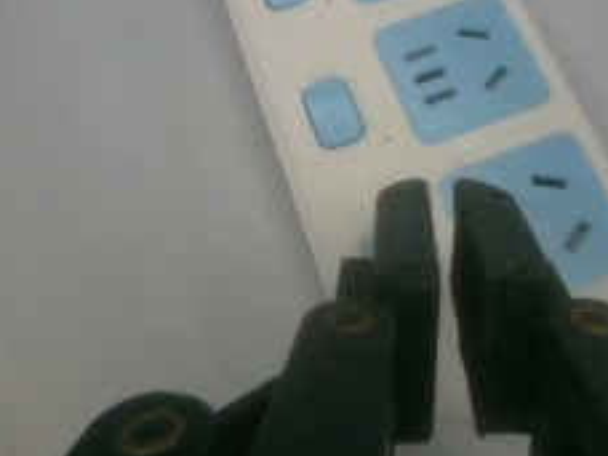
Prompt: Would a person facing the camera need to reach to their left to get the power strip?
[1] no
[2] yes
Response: 2

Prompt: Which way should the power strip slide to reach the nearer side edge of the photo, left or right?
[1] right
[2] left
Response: 1

